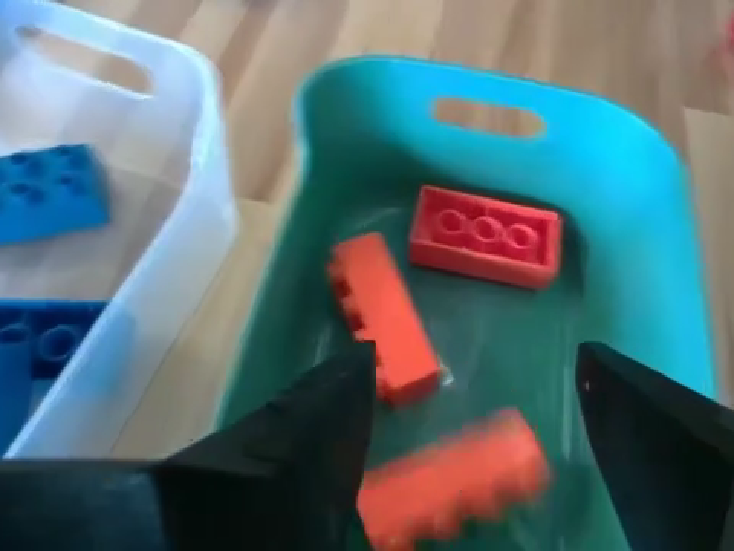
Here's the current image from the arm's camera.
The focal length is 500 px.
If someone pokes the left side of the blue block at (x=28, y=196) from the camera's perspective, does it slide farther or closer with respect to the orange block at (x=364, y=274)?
closer
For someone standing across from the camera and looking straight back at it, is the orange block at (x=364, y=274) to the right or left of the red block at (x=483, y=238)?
right
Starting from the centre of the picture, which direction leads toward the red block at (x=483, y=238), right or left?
right
